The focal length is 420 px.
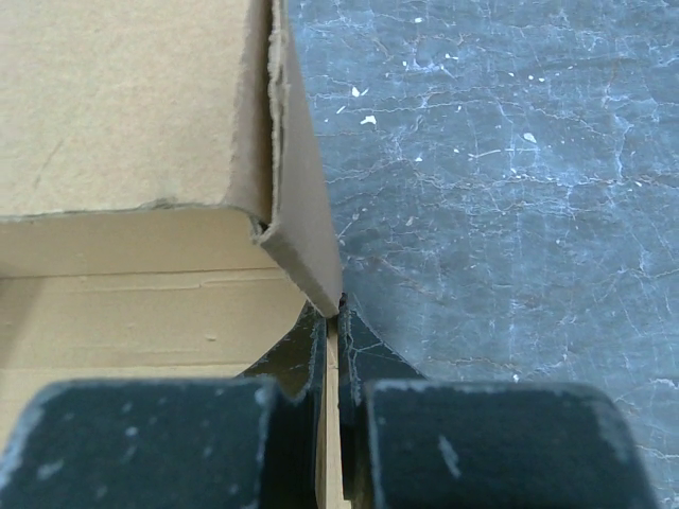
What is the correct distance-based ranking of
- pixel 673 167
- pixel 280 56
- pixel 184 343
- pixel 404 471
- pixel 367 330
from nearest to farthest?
pixel 404 471 → pixel 280 56 → pixel 367 330 → pixel 184 343 → pixel 673 167

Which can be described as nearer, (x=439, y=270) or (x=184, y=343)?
(x=184, y=343)

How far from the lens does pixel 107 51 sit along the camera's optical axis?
3.13 inches

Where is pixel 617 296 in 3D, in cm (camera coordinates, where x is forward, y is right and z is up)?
(25.6, 17.4, -2.5)

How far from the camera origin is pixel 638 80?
11.16 inches

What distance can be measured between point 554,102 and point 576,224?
0.290 feet

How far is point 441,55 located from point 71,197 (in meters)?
0.296

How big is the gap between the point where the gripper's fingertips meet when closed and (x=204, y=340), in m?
0.126

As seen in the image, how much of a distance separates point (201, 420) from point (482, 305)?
0.253 metres

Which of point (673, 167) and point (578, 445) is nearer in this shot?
point (578, 445)

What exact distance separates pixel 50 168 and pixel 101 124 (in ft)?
0.037

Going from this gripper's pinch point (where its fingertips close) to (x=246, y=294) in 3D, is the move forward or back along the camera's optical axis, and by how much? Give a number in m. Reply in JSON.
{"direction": "forward", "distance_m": 0.097}

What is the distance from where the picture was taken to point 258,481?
3.0cm

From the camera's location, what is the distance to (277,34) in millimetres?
81

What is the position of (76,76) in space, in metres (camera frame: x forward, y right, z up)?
(0.078, -0.050, 0.034)

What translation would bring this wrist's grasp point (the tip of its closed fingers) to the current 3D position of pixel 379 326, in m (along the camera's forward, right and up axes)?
(0.116, 0.027, -0.028)

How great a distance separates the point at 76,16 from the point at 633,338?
30.3cm

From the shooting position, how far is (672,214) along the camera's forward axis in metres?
0.263

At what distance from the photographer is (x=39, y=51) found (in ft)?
0.271

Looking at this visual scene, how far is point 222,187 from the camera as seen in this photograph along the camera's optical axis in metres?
0.065

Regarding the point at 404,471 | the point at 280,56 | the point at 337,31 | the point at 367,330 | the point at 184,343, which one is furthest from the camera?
the point at 337,31

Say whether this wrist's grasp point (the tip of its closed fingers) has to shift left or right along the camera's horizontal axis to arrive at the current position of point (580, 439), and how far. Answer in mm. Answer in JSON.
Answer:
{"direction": "right", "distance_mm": 20}

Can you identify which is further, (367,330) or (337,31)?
(337,31)

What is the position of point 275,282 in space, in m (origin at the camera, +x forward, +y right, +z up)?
(0.248, -0.038, -0.016)

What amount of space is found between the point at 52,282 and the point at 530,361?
0.304m

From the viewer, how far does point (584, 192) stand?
10.68 inches

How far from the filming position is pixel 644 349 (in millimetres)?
248
